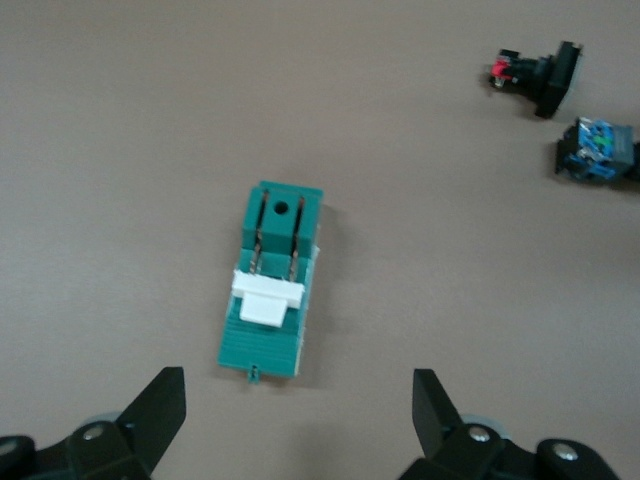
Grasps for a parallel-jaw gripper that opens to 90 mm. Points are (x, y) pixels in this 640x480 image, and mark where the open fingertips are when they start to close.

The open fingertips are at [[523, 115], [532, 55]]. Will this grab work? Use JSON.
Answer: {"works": true}

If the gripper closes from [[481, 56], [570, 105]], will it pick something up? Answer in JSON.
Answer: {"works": true}

